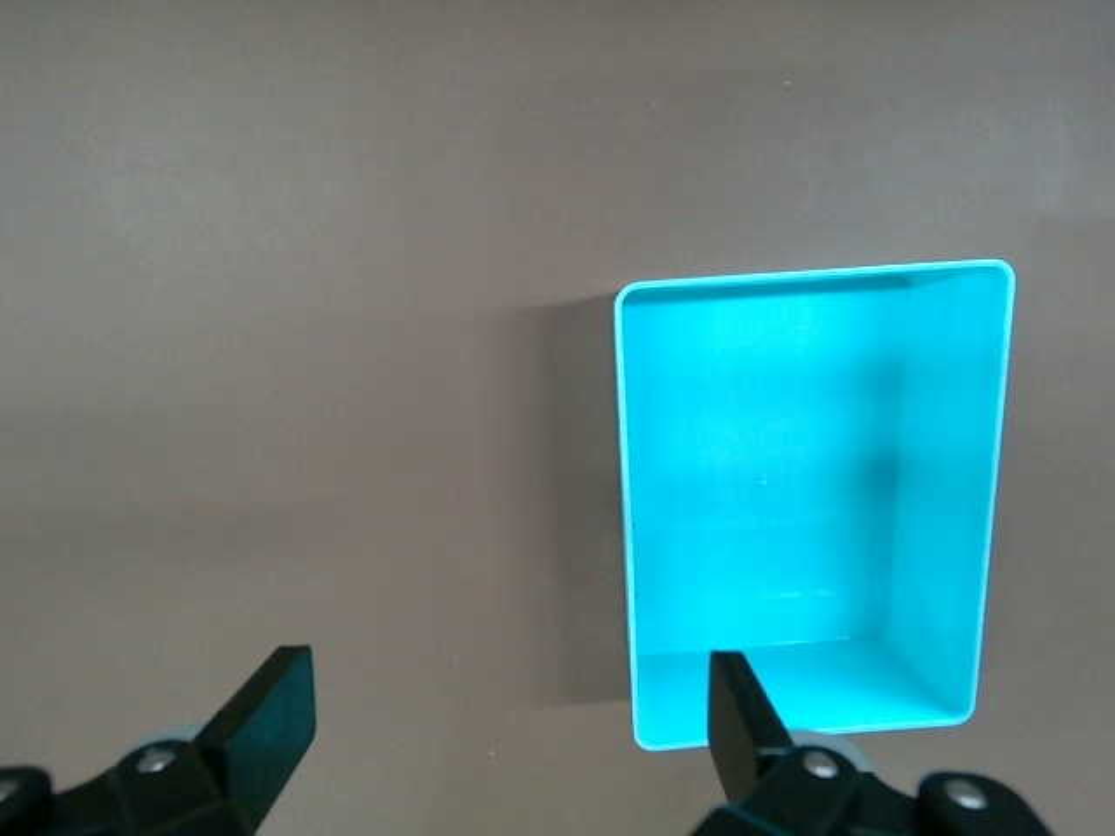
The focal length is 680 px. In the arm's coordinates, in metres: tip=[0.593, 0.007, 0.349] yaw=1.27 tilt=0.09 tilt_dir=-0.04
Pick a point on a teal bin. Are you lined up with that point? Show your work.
Teal bin: pixel (810, 417)
Where the gripper would land: (531, 406)
Error right in the image ≈ 0.215 m
Error up in the image ≈ -0.012 m
Image right, in the arm's axes = (cos(yaw), sin(yaw)) = (cos(1.27), sin(1.27)) = (0.296, 0.955)
Image up, in the arm's axes = (-sin(yaw), cos(yaw)) = (-0.955, 0.296)
Move = error right · image right + error up · image up = 0.215 · (0.296, 0.955) + (-0.012) · (-0.955, 0.296) = (0.075, 0.202) m
Target = tip + move = (0.593, 0.007) + (0.075, 0.202) = (0.668, 0.209) m
Length of the move = √(0.075² + 0.202²) = 0.215 m
Lined up (within 0.02 m)? 0.215 ≥ 0.02, so no
